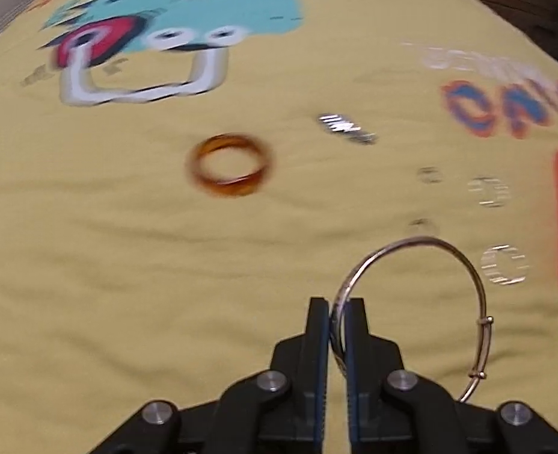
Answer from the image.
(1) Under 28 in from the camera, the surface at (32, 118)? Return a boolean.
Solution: true
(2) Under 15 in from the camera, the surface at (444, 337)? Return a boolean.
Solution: true
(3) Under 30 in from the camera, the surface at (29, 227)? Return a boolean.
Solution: true
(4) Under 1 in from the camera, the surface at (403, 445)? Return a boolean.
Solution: false
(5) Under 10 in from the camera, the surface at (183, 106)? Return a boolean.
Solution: false
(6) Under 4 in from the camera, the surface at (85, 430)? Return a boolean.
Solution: false
